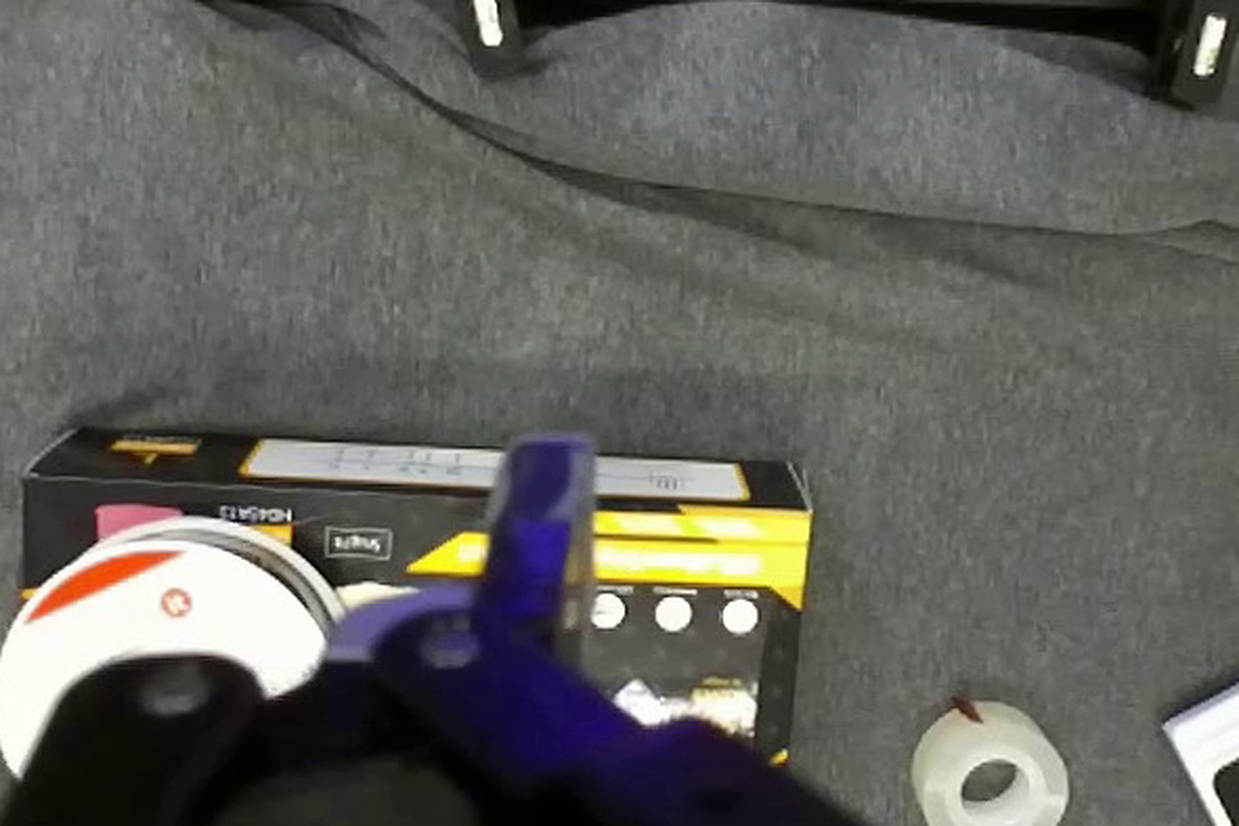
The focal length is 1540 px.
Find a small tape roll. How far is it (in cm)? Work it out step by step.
Location: (959, 747)
Endpoints: (915, 782), (1064, 762)
Span in pixels = sqrt((1064 - 915)**2 + (782 - 762)**2) = 150 px
Real span ~ 5.5 cm
Distance from the camera = focal length * real span / span in pixels = 1540 * 5.5 / 150 = 56.5 cm
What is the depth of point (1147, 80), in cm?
51.0
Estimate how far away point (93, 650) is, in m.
0.450
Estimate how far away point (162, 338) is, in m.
0.520
